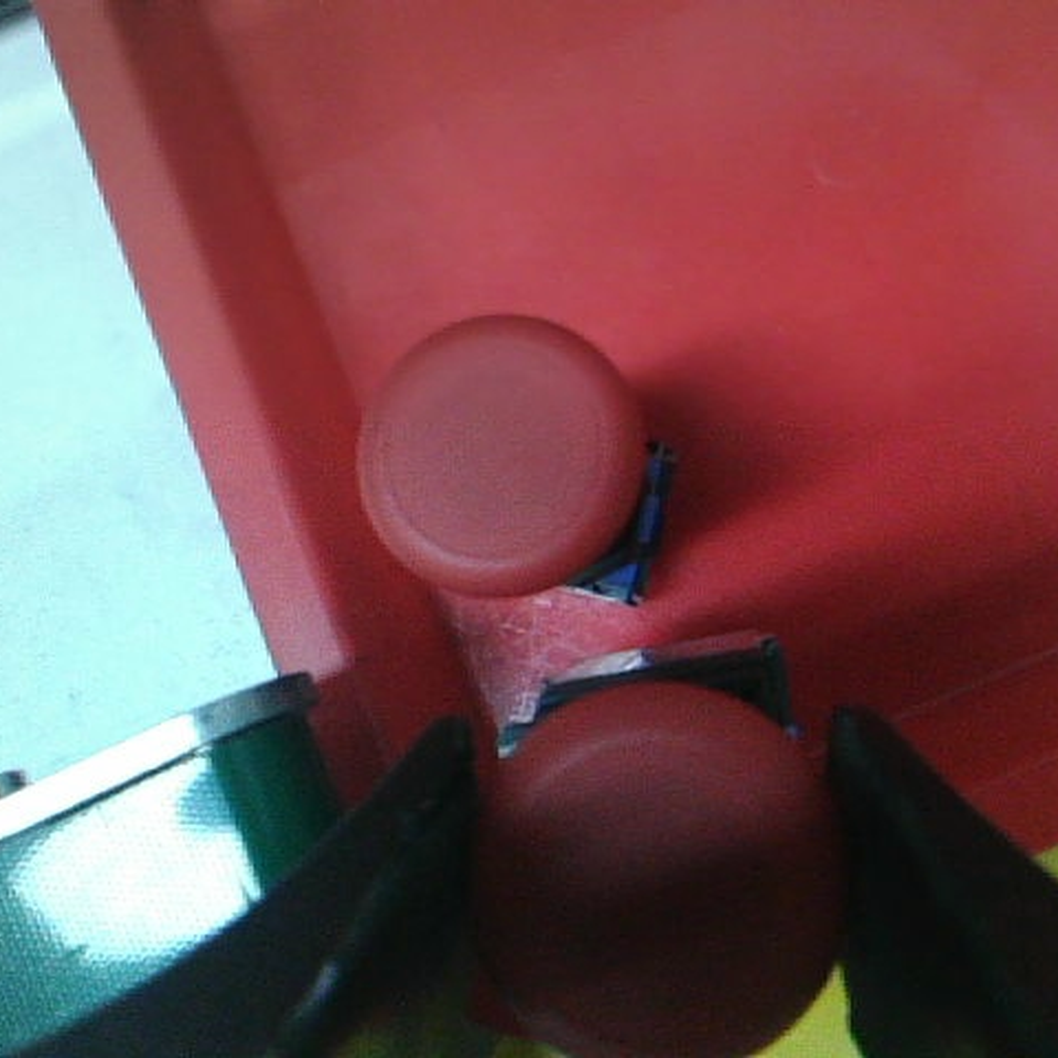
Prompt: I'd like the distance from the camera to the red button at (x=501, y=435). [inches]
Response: 5.3 inches

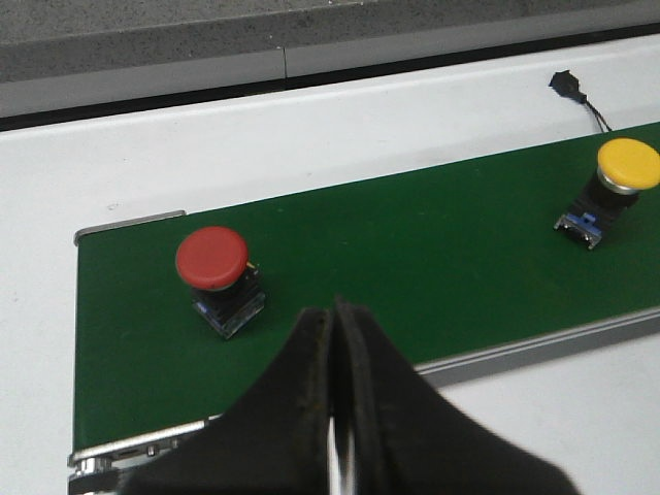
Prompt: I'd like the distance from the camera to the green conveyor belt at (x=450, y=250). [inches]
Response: 14.3 inches

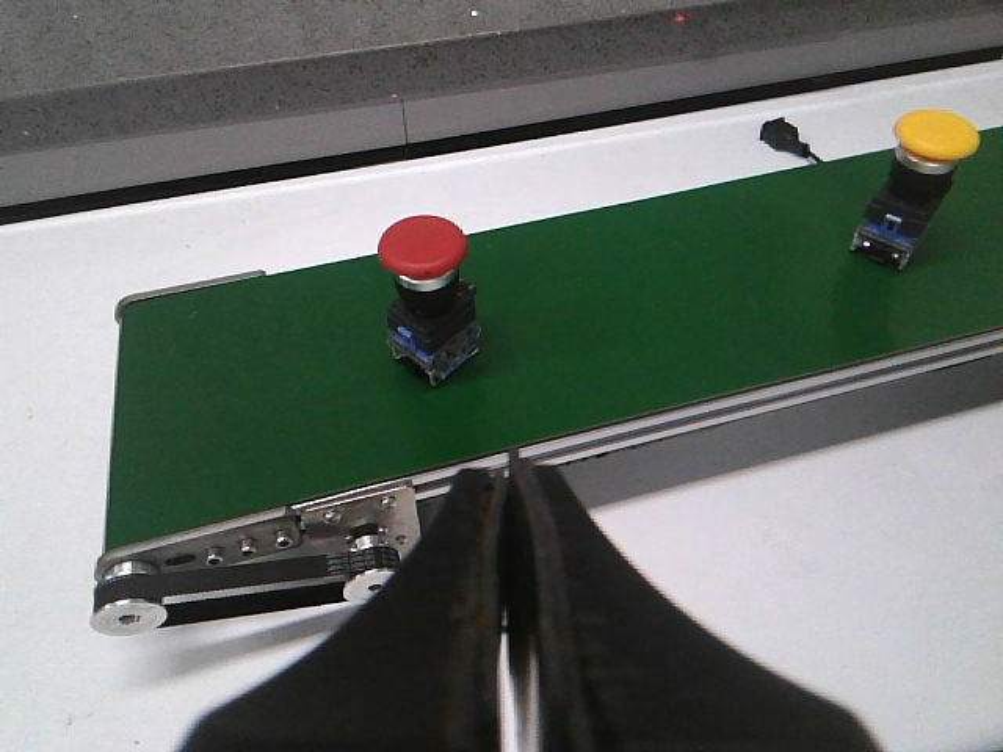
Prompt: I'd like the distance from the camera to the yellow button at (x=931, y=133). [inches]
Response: 14.4 inches

